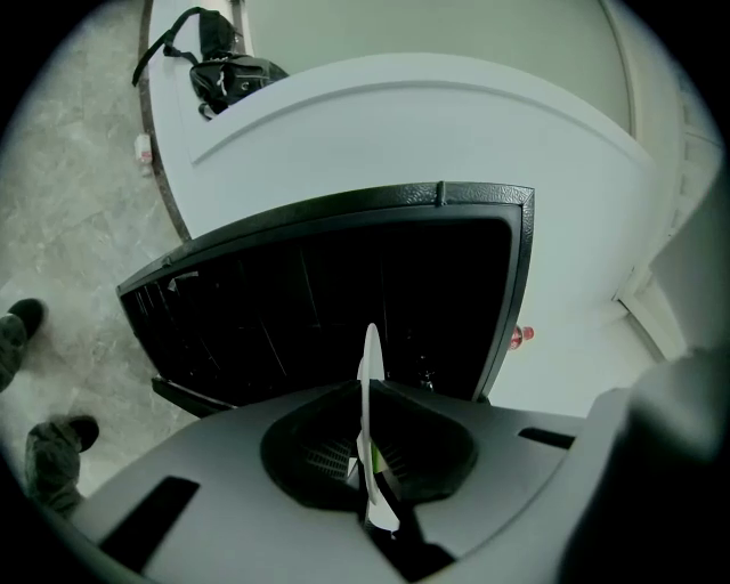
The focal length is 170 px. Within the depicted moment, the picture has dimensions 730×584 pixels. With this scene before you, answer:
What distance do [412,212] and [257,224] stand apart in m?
0.167

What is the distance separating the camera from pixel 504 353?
210mm

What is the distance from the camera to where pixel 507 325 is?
192 mm

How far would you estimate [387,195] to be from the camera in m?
0.146

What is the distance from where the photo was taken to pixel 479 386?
24.2 centimetres

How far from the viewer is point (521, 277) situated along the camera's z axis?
16.4 cm

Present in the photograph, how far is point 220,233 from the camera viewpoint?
0.174 meters

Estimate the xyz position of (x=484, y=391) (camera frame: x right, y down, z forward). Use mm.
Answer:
(212, 175, 247)

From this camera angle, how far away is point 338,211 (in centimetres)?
15.7

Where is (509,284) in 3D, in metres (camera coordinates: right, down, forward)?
(0.171, -0.011, 0.170)

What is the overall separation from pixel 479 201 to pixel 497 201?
0.86 inches

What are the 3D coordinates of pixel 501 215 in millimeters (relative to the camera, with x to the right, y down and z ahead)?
(137, -80, 139)

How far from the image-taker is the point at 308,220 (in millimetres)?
162

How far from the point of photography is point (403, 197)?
145 millimetres
